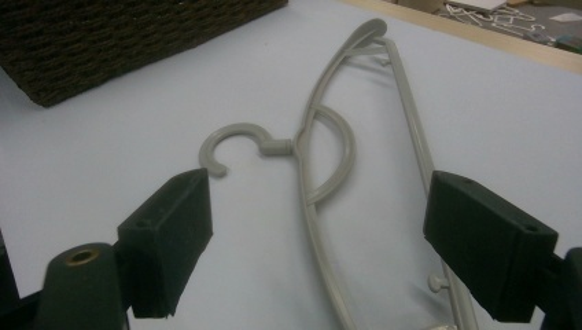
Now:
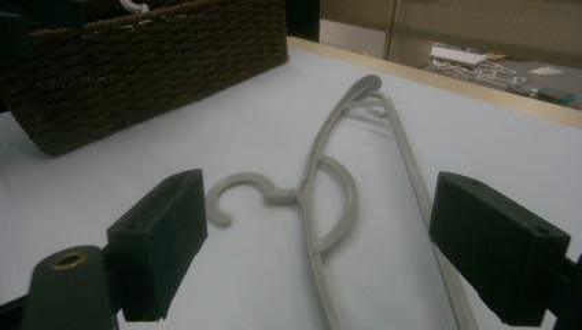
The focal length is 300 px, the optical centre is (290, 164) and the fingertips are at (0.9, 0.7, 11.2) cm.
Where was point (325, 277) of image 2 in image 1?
[319, 226]
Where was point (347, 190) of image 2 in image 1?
[345, 142]
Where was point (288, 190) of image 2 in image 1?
[285, 141]
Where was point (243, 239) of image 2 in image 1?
[239, 191]
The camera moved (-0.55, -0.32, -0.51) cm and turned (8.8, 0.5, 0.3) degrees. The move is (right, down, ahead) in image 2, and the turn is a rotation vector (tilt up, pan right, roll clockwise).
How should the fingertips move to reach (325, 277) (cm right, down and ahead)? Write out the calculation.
Same point in image 1: (319, 226)
Lens distortion: small
Without the rotation = (319, 226) rotated by (-8.8, -0.5, -0.3) degrees = (318, 276)
Disparity in x = 318 - 325 = -7 px, too small to triangulate
Estimated depth ≈ 20.8 cm
Right of the camera = (x - centre x) · depth / focal length = (325 - 290) · 20.8 / 300 = 2.4 cm
Down from the camera = (y - centre y) · depth / focal length = (277 - 164) · 20.8 / 300 = 7.8 cm
From the fingertips = (right, down, depth) - fingertips = (2.4, 7.8, 20.8) - (0.9, 0.7, 11.2) = (1.5, 7.1, 9.6) cm
Between the fingers? no
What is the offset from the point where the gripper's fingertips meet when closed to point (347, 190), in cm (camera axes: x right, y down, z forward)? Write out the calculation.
Same point in image 1: (345, 142)
Lens distortion: small
Without the rotation = (345, 142) rotated by (-8.8, -0.5, -0.3) degrees = (342, 188)
Disparity in x = 342 - 347 = -5 px, too small to triangulate
Estimated depth ≈ 26.6 cm
Right of the camera = (x - centre x) · depth / focal length = (347 - 290) · 26.6 / 300 = 5.1 cm
Down from the camera = (y - centre y) · depth / focal length = (190 - 164) · 26.6 / 300 = 2.3 cm
From the fingertips = (right, down, depth) - fingertips = (5.1, 2.3, 26.6) - (0.9, 0.7, 11.2) = (4.2, 1.6, 15.4) cm
Between the fingers? no
